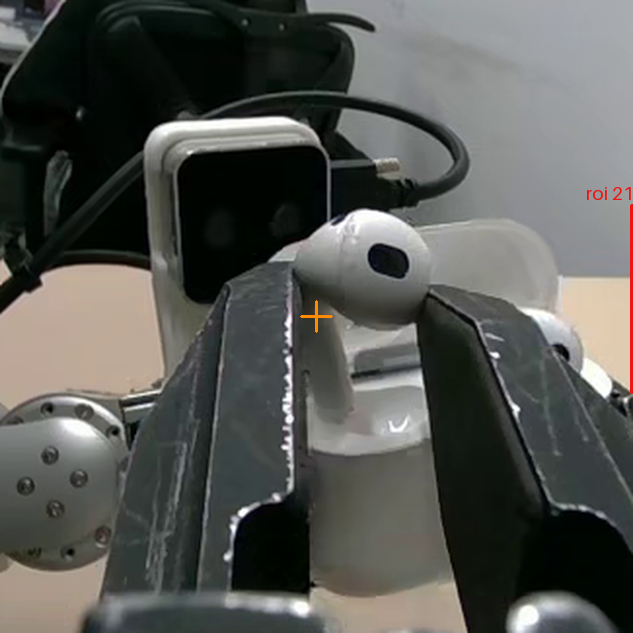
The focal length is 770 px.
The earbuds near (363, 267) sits ninety-six millimetres from the camera.
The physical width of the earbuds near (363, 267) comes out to seventeen millimetres.
